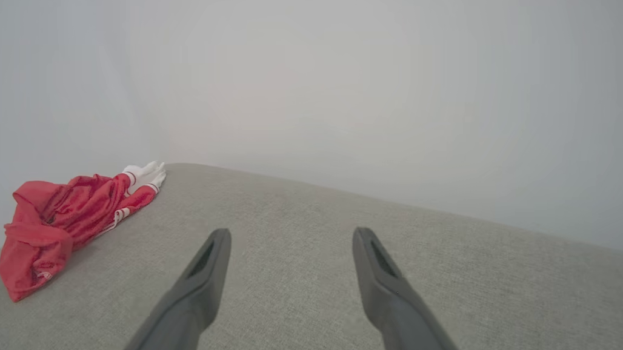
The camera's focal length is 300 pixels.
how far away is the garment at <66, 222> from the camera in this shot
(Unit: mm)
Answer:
346 mm.
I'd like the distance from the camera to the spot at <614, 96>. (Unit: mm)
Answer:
369 mm.
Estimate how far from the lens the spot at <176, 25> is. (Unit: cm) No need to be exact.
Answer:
62 cm.
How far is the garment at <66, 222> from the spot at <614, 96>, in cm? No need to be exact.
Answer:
68 cm.
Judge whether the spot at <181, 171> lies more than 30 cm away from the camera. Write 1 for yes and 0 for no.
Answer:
1
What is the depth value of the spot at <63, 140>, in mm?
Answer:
759 mm.
